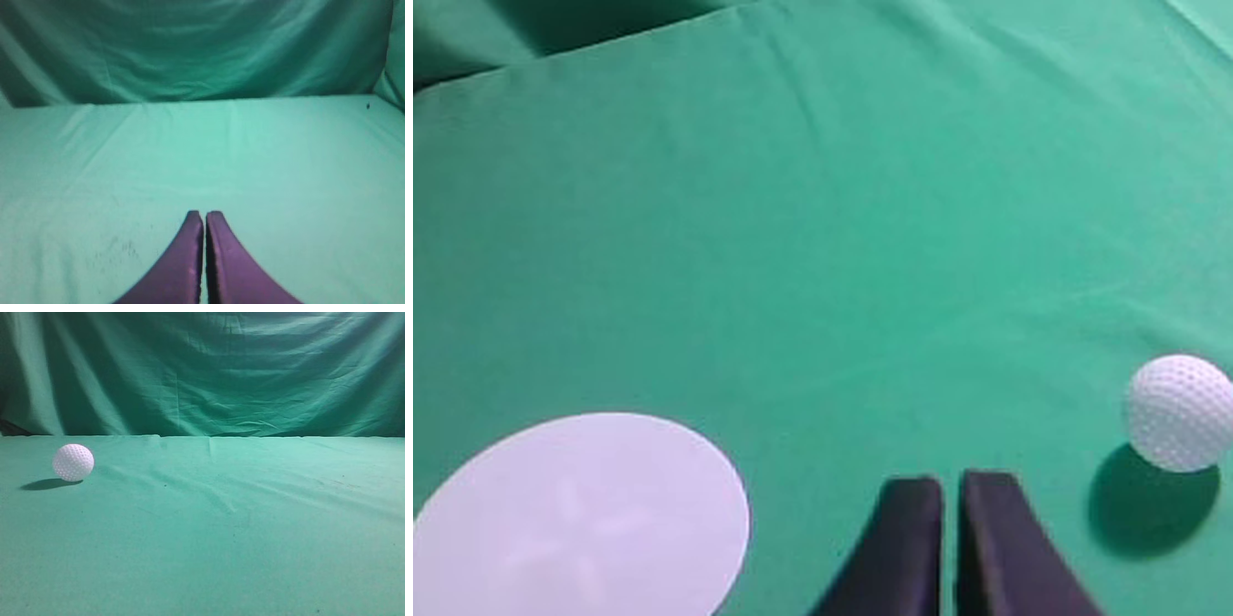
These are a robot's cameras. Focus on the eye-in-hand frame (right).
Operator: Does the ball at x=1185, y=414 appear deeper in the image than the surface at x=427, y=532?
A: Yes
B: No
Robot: B
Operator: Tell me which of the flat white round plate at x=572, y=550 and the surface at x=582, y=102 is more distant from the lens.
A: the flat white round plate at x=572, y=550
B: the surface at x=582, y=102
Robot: B
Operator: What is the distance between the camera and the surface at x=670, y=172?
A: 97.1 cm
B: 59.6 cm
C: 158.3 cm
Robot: B
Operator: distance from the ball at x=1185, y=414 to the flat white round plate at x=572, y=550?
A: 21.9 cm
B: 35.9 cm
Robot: A
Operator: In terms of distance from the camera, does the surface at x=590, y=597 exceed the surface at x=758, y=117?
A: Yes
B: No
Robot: B
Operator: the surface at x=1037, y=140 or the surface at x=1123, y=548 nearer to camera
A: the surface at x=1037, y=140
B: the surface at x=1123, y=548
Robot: B
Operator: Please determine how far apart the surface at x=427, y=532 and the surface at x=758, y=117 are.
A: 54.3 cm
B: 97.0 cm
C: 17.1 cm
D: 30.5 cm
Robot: D
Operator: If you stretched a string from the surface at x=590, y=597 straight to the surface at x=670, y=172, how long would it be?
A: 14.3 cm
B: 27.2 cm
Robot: B
